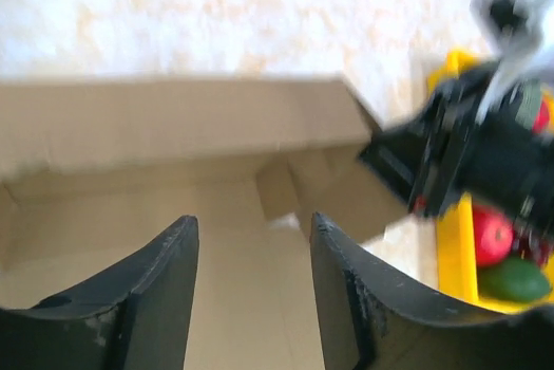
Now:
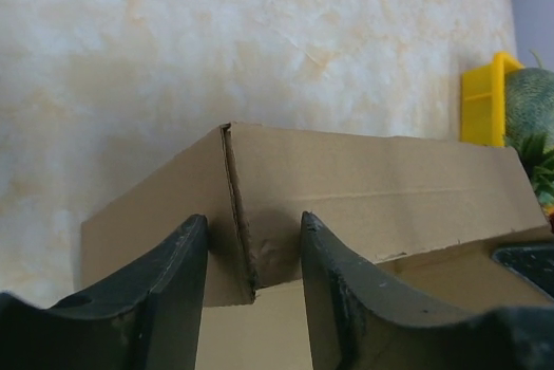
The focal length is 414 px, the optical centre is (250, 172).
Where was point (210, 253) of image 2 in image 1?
moved
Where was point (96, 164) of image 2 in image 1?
hidden
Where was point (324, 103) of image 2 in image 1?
hidden
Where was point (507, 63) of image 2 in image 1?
[463, 59]
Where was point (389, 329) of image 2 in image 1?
on the gripper
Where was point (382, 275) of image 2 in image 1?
on the gripper
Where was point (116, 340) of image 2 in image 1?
on the gripper
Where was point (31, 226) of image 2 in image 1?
out of view
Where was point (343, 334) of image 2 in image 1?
on the gripper
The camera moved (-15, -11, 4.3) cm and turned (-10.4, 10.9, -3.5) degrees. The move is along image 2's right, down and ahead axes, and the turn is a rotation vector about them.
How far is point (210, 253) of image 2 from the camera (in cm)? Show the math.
Match in image 1: it moved, so can't triangulate
Estimated depth ≈ 15.0 cm
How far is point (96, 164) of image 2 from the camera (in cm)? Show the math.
Match in image 1: hidden, so can't triangulate
Estimated depth ≈ 29.0 cm
